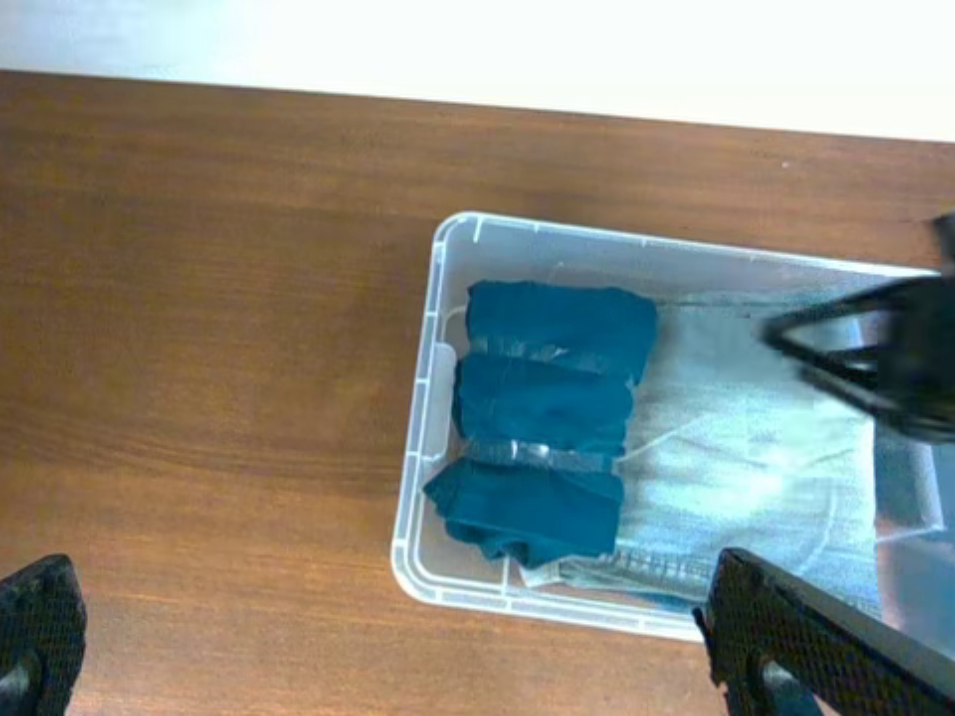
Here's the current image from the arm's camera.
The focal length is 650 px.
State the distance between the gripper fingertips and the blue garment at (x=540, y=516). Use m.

approx. 0.352 metres

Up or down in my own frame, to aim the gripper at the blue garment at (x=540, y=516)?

down

